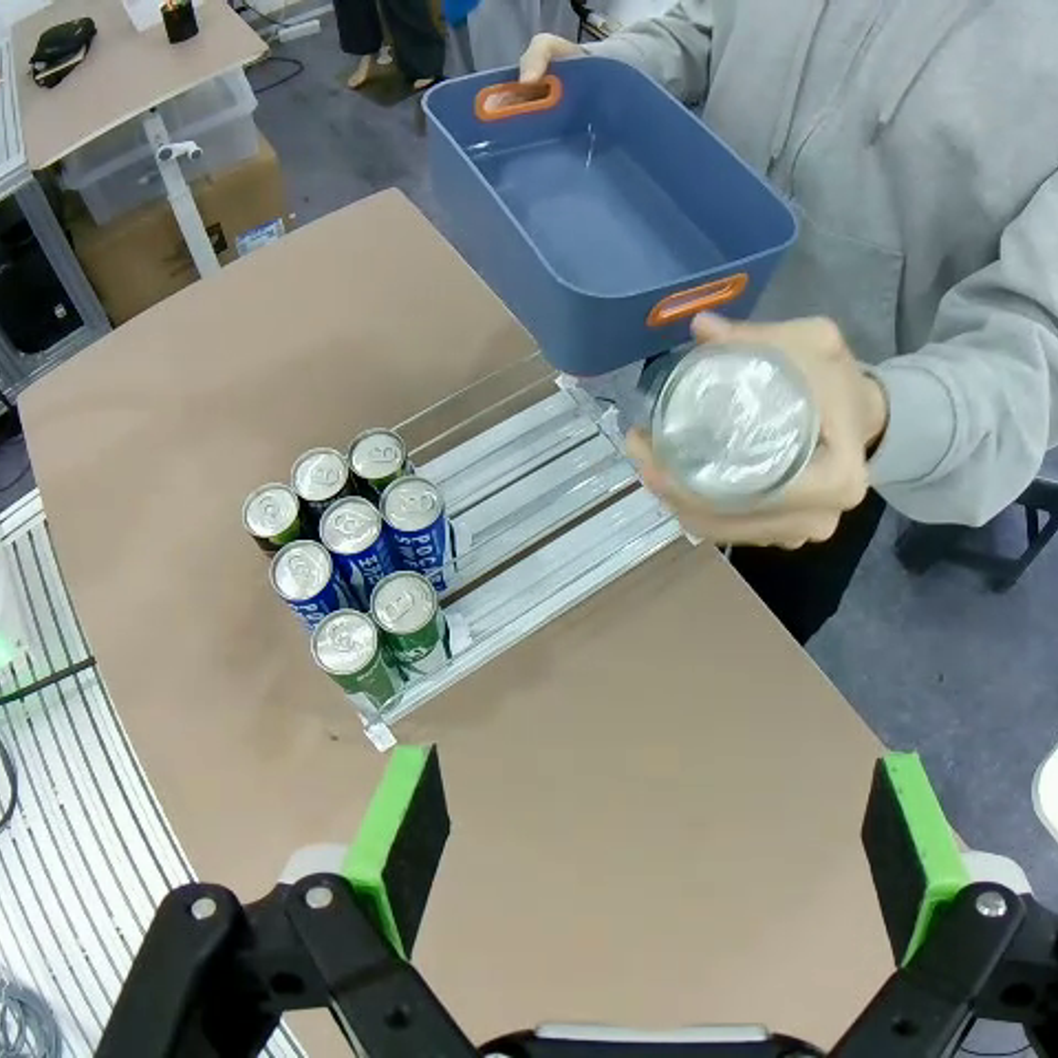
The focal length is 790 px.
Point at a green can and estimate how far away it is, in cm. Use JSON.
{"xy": [406, 607], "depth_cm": 58.3}
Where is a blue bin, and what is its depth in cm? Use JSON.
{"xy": [596, 203], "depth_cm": 60.3}
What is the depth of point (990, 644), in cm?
177.7
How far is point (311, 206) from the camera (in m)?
2.14
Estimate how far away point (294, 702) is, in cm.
67.7
